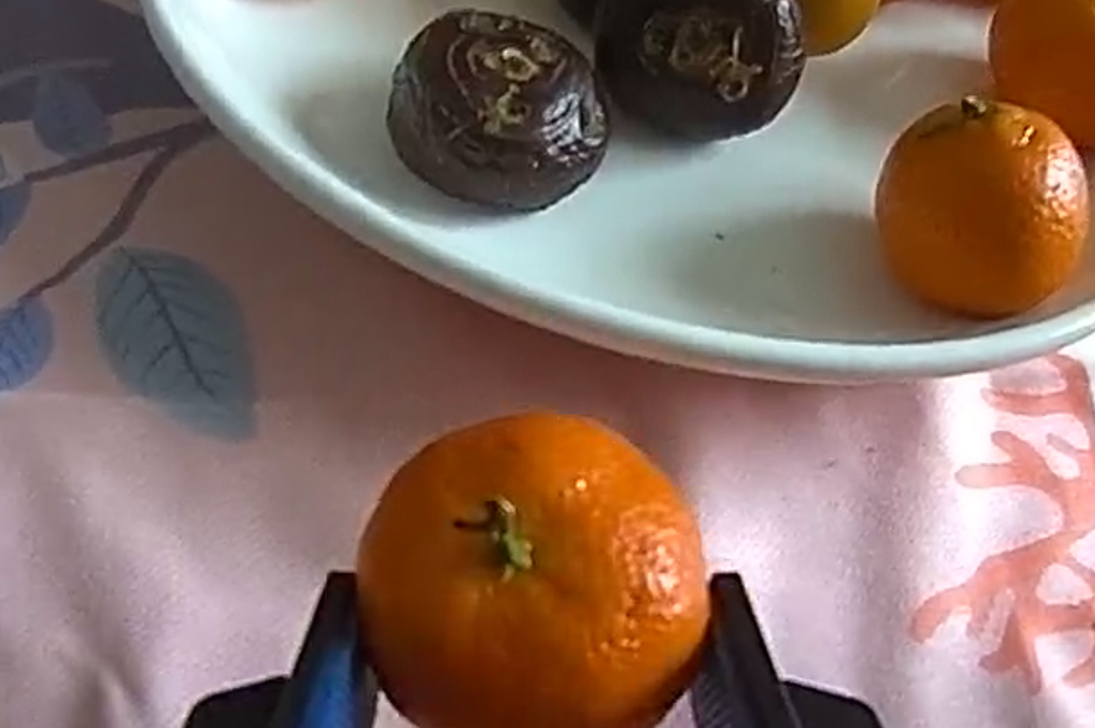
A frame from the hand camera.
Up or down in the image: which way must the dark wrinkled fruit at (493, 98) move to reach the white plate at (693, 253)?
down
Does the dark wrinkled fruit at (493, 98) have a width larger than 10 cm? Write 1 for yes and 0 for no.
0
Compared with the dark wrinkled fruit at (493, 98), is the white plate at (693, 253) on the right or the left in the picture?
right
